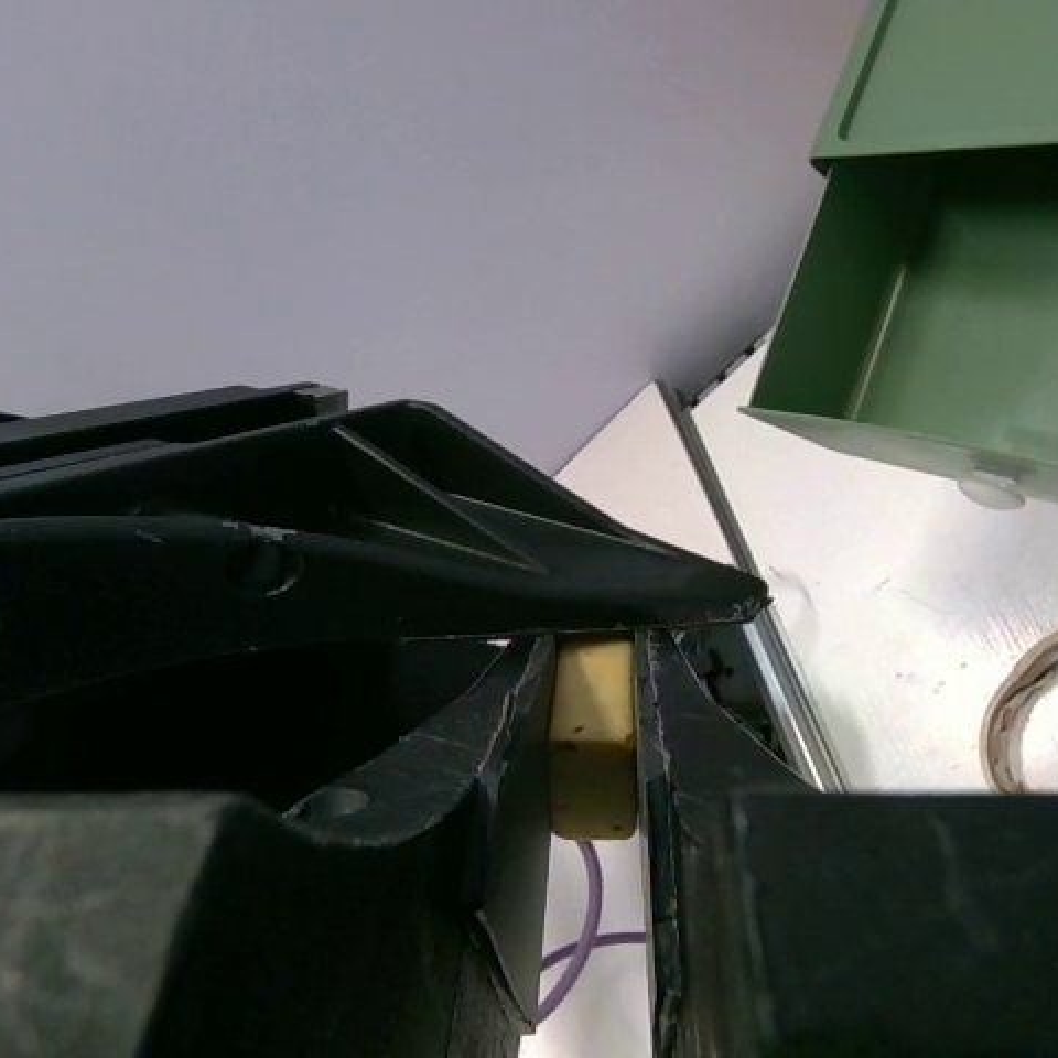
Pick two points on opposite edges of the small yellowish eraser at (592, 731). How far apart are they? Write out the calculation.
Real span ≈ 2.8 cm
Edge pixels: (592, 640), (592, 838)
Span in the image = 838 − 640 = 198 px
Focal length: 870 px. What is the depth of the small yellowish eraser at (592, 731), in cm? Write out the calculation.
Depth = focal length × real span ÷ span in the image = 870 × 2.8 ÷ 198 = 12.3 cm
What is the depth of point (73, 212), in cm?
45.8
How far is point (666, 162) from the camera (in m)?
0.536
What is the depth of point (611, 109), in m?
0.499
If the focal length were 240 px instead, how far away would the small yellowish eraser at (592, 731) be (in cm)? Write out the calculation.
Depth = focal length × real span ÷ span in the image = 240 × 2.8 ÷ 198 = 3.4 cm
